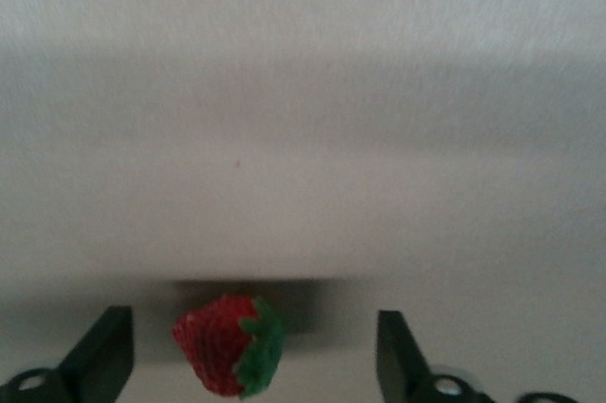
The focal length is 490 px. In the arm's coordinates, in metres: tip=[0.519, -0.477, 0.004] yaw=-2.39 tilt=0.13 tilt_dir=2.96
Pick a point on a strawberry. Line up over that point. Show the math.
Strawberry: pixel (229, 339)
Spot straight below the gripper: (254, 343)
Offset right in the image ≈ -0.007 m
Offset up in the image ≈ 0.012 m
Image right, in the arm's axes = (cos(yaw), sin(yaw)) = (cos(-2.39), sin(-2.39)) = (-0.731, -0.683)
Image up, in the arm's axes = (-sin(yaw), cos(yaw)) = (0.683, -0.731)
Move = offset right × image right + offset up × image up = -0.007 × (-0.731, -0.683) + 0.012 × (0.683, -0.731) = (0.013, -0.004) m
Goal = tip + move = (0.519, -0.477) + (0.013, -0.004) = (0.532, -0.481) m
Distance to move = √(0.013² + (-0.004)²) = 0.014 m
Lined up to begin with (within 0.02 m)? 0.014 < 0.02, so yes
